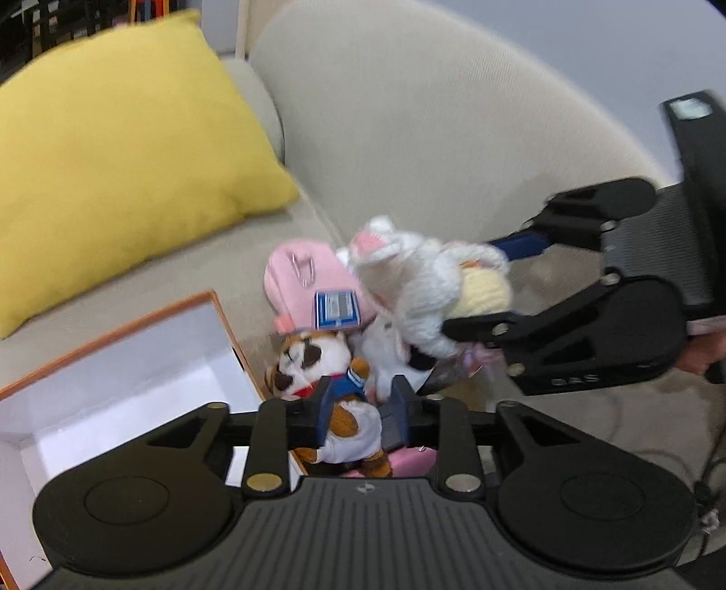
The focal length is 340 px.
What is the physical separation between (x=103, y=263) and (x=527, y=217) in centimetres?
40.4

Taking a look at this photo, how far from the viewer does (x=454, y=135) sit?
31.0 centimetres

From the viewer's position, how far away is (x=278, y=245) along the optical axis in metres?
0.34

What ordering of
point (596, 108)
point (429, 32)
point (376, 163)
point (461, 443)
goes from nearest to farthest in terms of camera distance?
point (461, 443) < point (596, 108) < point (429, 32) < point (376, 163)

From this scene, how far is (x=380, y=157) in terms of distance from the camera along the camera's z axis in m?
0.39

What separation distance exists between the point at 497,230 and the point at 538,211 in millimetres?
49

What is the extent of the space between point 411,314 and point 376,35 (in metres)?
0.37

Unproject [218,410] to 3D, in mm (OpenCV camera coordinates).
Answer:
(-42, 31, 91)

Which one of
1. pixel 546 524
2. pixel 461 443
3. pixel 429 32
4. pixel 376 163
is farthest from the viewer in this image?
pixel 376 163

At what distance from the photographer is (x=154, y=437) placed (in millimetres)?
71

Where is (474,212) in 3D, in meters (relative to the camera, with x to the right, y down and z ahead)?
(0.114, -0.094, 0.322)

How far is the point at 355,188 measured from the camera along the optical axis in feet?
1.39

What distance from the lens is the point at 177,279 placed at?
296 mm

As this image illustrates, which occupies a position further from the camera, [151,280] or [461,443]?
[151,280]

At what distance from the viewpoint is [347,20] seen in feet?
1.14

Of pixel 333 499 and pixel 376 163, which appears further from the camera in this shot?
pixel 376 163

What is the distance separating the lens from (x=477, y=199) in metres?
0.32

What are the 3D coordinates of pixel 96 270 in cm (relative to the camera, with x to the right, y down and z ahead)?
(-25.4, -3.3, 25.1)

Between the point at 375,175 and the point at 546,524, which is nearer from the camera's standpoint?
the point at 546,524

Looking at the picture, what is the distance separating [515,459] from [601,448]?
0.02 m

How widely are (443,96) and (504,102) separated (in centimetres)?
7.0

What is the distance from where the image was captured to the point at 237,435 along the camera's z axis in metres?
0.09

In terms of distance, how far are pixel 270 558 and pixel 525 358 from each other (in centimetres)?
15.5
